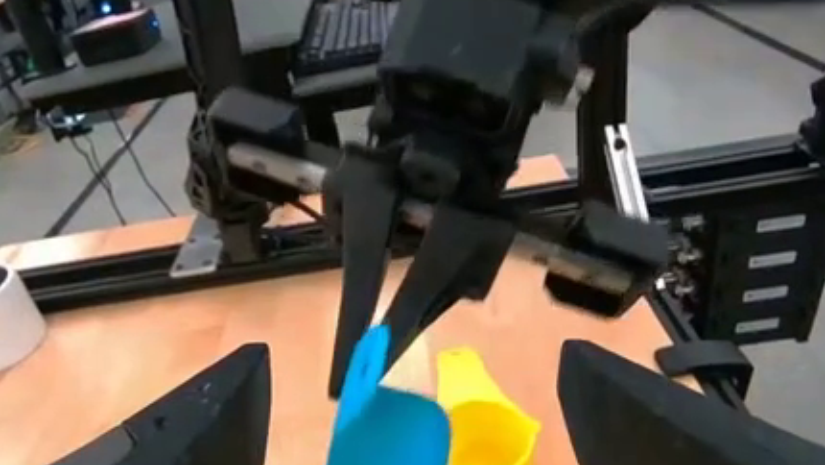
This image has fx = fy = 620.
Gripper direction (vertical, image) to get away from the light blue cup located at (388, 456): up.
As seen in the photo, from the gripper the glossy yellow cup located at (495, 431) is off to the right.
